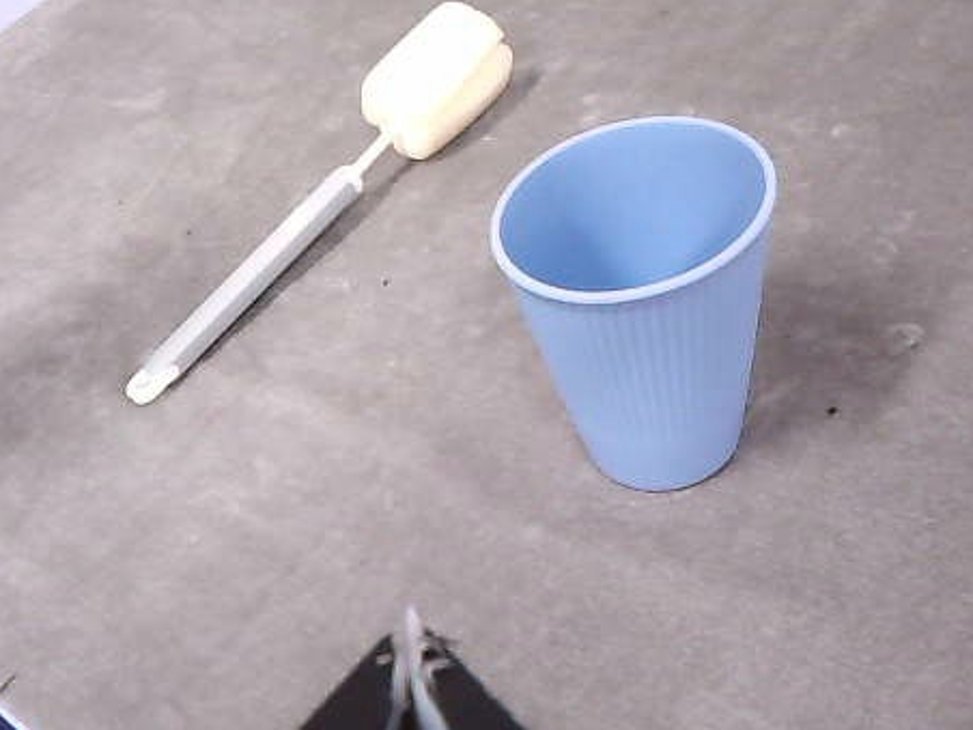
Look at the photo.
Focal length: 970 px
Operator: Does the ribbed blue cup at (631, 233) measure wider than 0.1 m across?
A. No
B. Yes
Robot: A
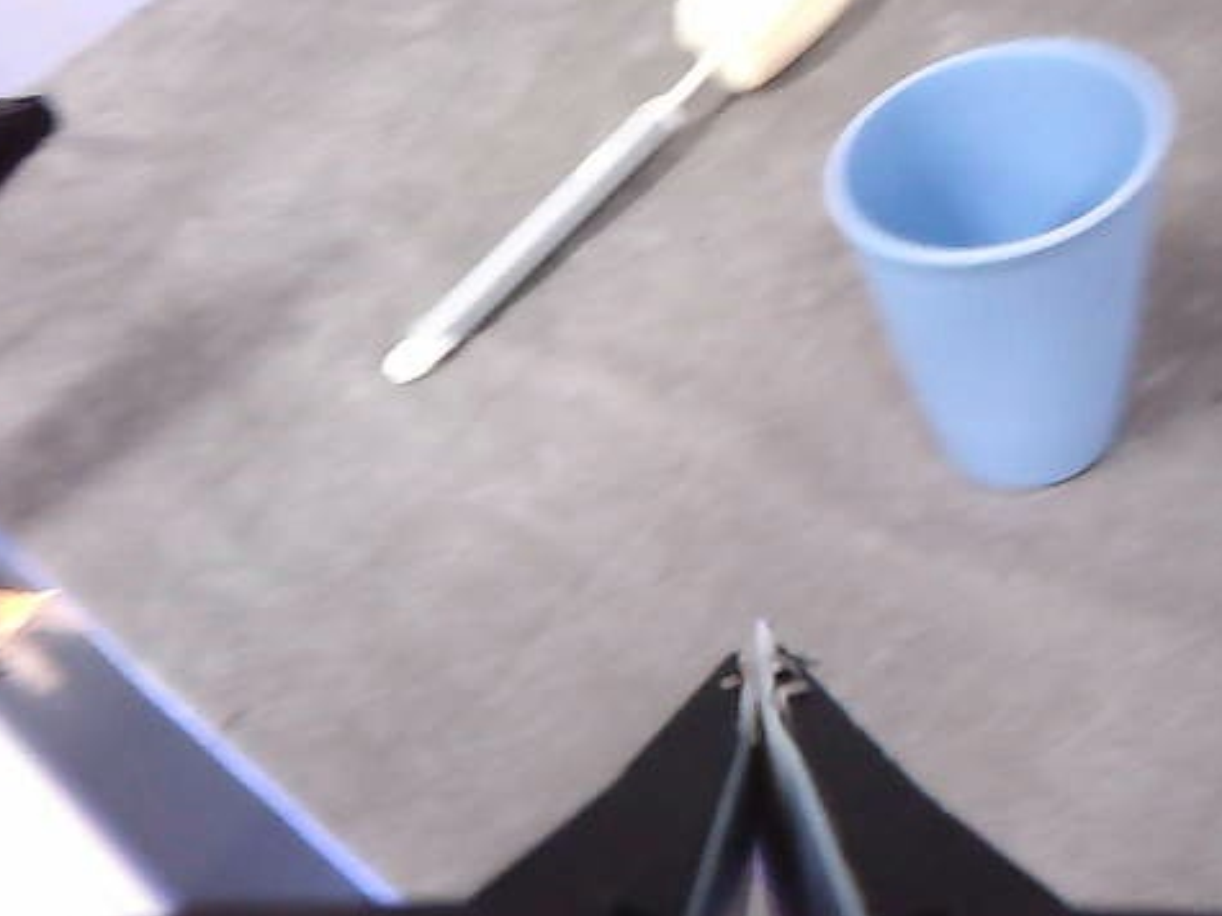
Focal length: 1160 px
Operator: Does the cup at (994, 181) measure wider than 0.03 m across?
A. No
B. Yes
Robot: B
